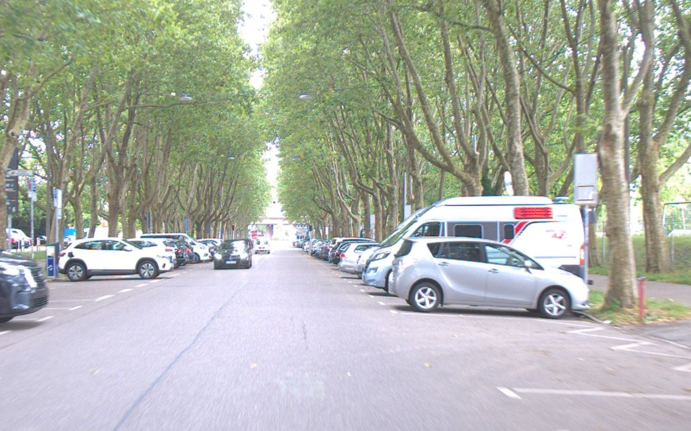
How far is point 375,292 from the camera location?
944 inches

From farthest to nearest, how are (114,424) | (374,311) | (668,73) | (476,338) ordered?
(668,73) > (374,311) > (476,338) > (114,424)

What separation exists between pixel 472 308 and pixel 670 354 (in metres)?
7.14

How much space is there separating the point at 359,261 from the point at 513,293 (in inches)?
429

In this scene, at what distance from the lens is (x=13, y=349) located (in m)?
11.8

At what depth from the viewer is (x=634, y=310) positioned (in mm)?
18164

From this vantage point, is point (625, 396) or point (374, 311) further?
point (374, 311)

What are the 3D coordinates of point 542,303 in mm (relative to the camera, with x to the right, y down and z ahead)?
(4272, 1824, 18368)

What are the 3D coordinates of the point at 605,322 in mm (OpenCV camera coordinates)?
(5413, 2136, 17731)

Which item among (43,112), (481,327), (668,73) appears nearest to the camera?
(481,327)

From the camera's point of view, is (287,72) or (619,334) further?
(287,72)

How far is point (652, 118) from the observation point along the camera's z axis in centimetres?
4189

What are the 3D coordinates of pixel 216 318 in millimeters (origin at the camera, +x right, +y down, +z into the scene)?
(-2494, 1887, 16041)

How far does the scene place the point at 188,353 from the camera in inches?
440

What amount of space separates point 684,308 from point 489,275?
4244mm

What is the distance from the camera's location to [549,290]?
60.1 ft

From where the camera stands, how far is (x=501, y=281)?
18.3 metres

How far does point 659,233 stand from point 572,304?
16.6 meters

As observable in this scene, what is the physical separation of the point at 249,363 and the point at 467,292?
8698mm

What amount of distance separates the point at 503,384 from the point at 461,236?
957 cm

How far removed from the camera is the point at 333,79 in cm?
5111

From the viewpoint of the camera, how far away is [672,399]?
8.88m

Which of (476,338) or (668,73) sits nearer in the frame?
(476,338)
